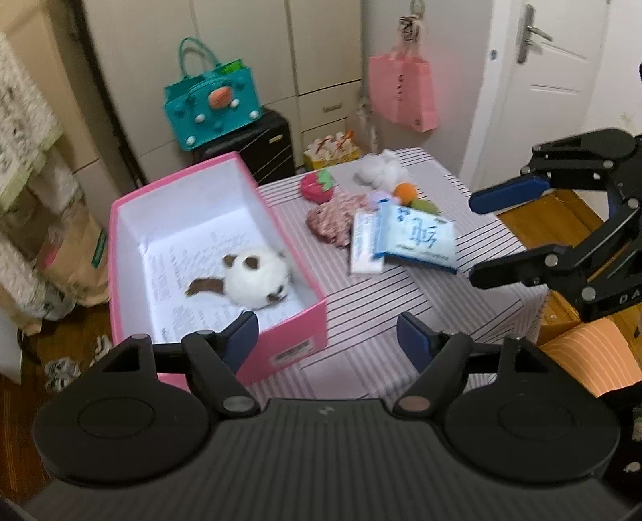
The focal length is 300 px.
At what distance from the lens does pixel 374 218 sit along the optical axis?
0.401m

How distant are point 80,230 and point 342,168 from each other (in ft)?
3.272

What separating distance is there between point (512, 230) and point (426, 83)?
882 mm

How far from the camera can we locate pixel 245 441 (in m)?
0.046

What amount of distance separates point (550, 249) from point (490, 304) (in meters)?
0.282

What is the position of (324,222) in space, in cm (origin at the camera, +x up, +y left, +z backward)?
(3.6, -0.1, -41.8)

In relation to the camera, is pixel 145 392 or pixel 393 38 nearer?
pixel 145 392

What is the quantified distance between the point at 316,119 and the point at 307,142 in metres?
0.124

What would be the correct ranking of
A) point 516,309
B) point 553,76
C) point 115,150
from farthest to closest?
point 115,150, point 553,76, point 516,309

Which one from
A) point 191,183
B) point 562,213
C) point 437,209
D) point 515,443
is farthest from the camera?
point 562,213

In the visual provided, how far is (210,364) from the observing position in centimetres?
8.0

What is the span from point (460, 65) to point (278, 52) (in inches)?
26.72

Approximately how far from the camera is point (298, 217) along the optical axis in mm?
481

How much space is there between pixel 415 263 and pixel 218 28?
1.012 m

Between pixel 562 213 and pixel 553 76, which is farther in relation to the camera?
pixel 562 213

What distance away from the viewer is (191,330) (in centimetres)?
35.3

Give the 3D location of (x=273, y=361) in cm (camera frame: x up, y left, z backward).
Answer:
(-11.5, 5.1, -28.6)

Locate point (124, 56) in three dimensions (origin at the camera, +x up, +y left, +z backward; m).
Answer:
(0.632, 0.659, -0.666)

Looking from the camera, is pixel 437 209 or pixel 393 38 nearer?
pixel 437 209

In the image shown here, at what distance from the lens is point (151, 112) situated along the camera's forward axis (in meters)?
0.865

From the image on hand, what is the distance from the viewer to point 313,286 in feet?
0.895

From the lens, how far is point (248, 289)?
1.078 feet

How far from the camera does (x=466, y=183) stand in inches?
42.13
